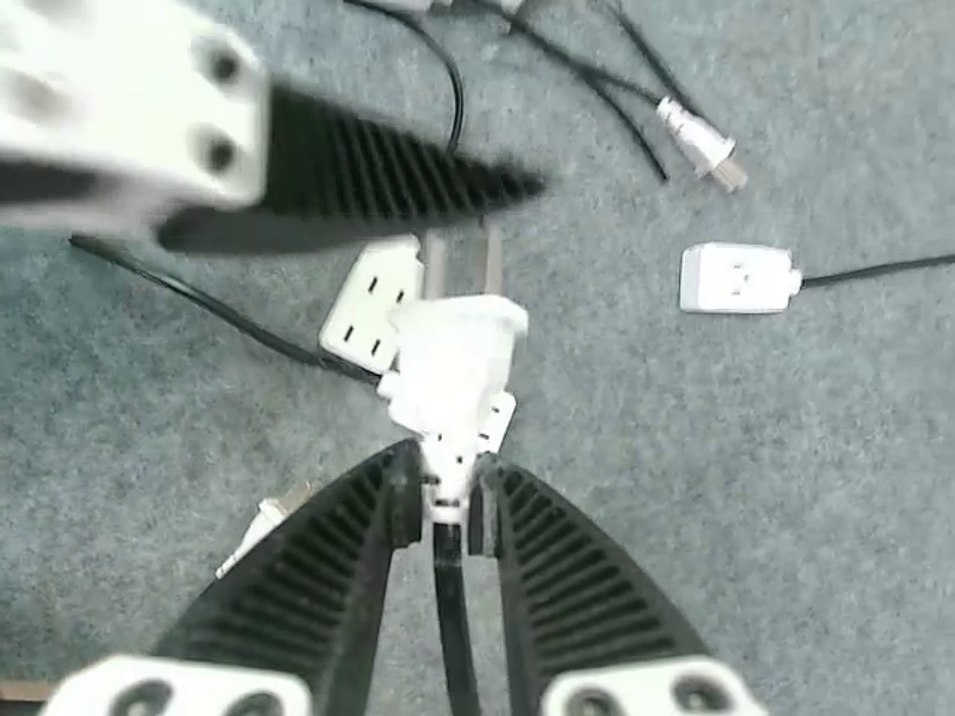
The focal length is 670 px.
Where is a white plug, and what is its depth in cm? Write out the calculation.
Pixel: (724, 276)
Edge pixels: (681, 278), (800, 278)
Apparent span = 800 - 681 = 119 px
Real span ≈ 5.7 cm
Distance = focal length × real span / apparent span = 670 × 5.7 / 119 = 32.1 cm
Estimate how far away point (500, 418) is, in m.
0.28
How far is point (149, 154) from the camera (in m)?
0.08
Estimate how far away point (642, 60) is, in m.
0.31
